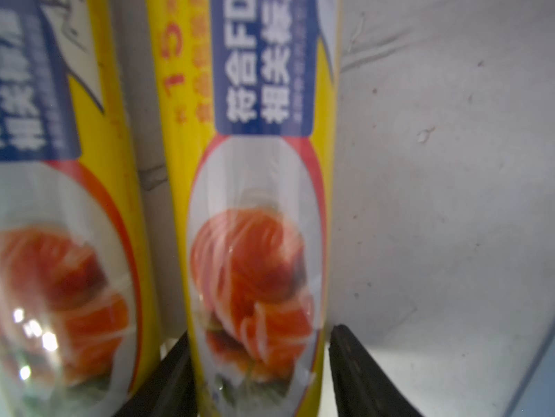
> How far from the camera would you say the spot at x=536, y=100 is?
73 millimeters.
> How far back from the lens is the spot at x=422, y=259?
89 millimeters.
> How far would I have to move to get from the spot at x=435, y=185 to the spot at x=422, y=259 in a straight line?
27 millimeters.
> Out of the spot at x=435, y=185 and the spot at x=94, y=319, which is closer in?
The spot at x=94, y=319.
